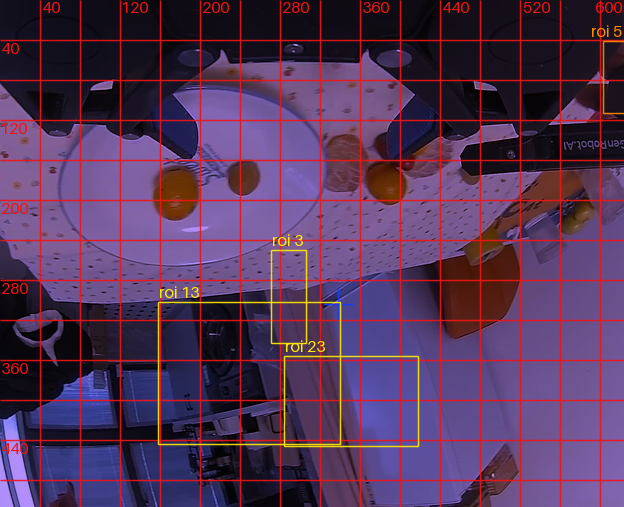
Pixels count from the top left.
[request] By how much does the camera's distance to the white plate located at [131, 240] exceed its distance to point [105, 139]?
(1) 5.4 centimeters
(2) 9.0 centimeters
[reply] 2
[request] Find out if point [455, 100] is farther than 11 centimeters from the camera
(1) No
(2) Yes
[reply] 1
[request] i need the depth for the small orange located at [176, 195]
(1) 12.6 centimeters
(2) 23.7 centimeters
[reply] 2
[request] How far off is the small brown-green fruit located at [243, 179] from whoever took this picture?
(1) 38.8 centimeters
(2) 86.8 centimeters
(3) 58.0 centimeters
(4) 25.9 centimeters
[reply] 4
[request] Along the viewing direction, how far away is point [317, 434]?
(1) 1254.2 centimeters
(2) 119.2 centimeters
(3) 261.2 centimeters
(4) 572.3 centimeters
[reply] 2
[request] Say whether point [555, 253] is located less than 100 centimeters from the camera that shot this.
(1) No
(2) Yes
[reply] 2
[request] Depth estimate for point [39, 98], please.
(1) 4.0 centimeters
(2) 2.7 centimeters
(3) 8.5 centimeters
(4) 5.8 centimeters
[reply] 4
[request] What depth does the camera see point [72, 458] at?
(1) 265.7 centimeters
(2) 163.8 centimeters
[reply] 2
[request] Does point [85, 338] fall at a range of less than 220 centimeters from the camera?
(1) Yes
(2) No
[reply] 1
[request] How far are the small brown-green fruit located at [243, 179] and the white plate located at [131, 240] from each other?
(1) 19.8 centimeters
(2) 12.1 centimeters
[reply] 2
